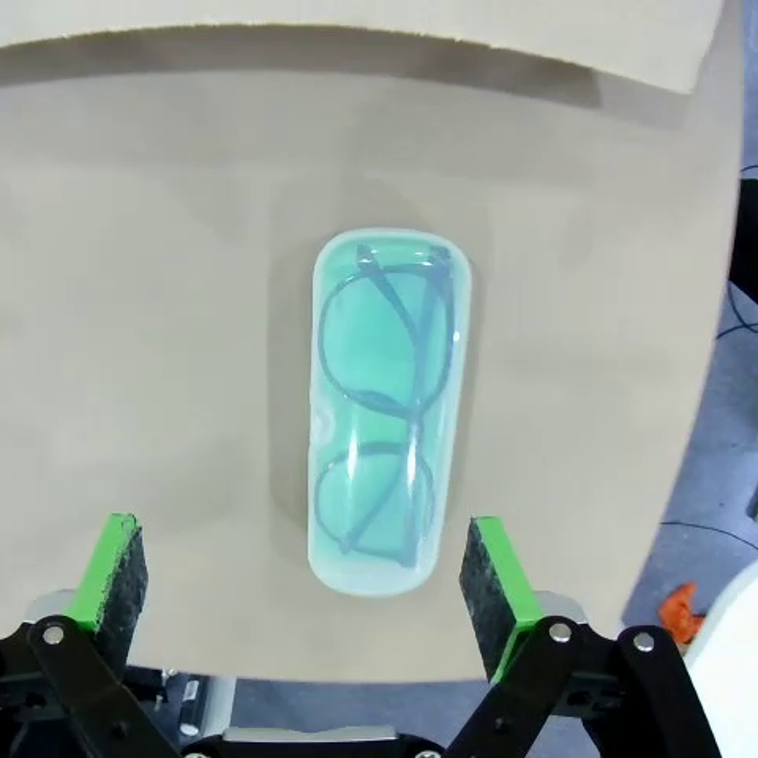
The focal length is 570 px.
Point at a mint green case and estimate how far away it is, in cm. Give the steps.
Position in the image: (394, 288)
Opposite edges: (311, 410), (456, 414)
Size in the image = √((456 − 311)² + (414 − 410)²) = 145 px
Actual size ≈ 5.9 cm
Distance from the camera = focal length × actual size ÷ size in the image = 570 × 5.9 ÷ 145 = 23.2 cm
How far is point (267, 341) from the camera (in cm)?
24.0
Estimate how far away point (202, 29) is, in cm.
19.2
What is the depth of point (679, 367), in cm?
24.1
